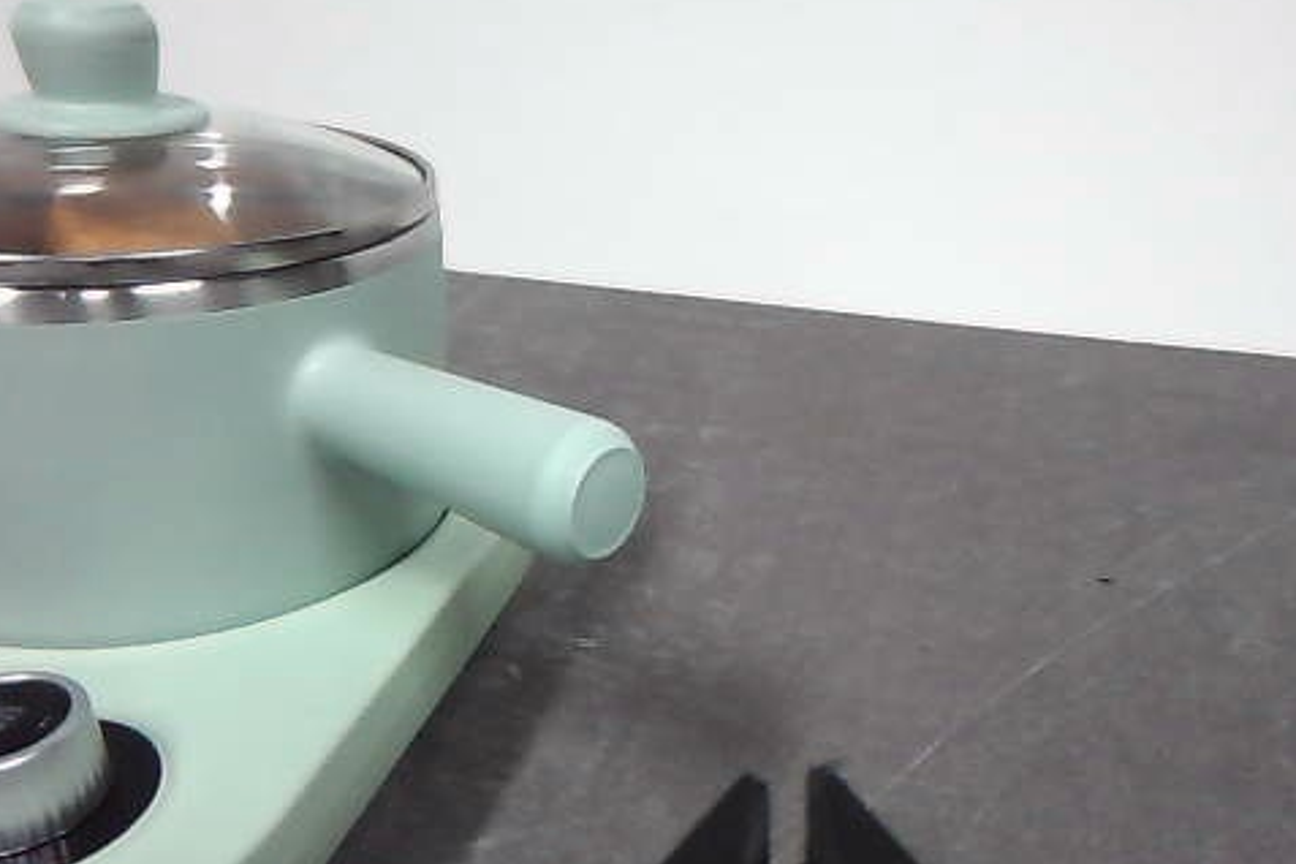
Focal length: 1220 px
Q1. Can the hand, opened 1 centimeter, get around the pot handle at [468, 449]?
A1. No

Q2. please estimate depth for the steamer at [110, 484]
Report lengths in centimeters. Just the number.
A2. 27.2

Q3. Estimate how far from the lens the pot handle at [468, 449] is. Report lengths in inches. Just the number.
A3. 10.2

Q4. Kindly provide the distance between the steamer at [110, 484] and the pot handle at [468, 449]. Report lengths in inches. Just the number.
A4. 3.3

